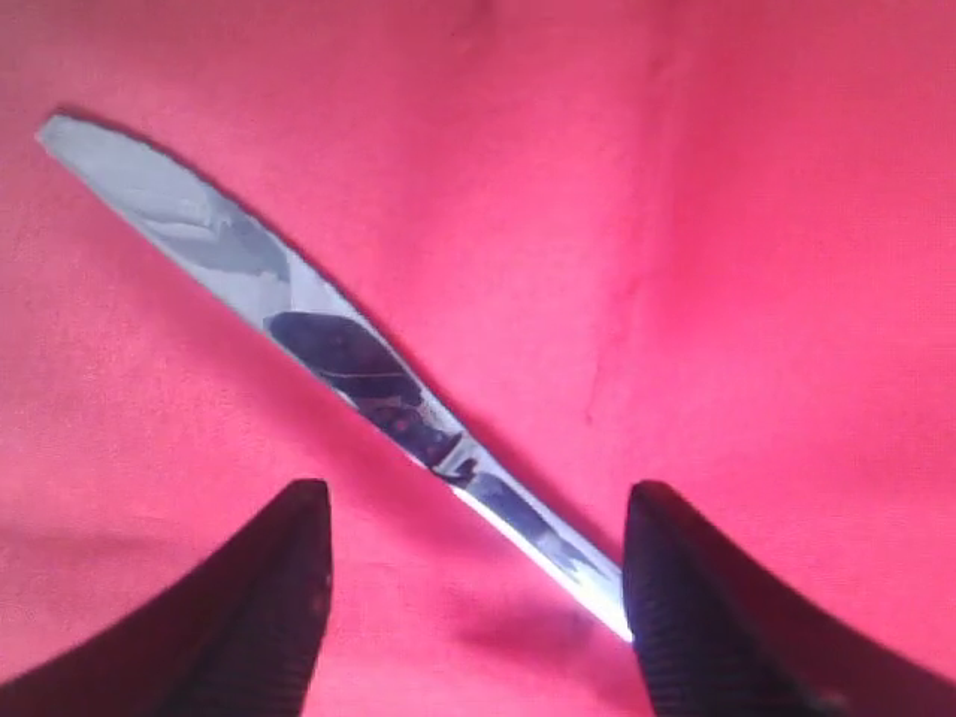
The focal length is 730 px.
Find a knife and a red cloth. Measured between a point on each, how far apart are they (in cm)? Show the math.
Knife: pixel (187, 217), depth ~ 14.4 cm
Red cloth: pixel (649, 227), depth ~ 14.9 cm
Offset across the image ~ 9.1 cm
Depth offset = 14.9 - 14.4 = 0.5 cm
Straight-line distance = sqrt(offset across the image**2 + depth offset**2) = sqrt(9.1**2 + 0.5**2) = 9.1 cm
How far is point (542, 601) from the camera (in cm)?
15.2
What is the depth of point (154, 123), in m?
0.143
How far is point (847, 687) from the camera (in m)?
0.065
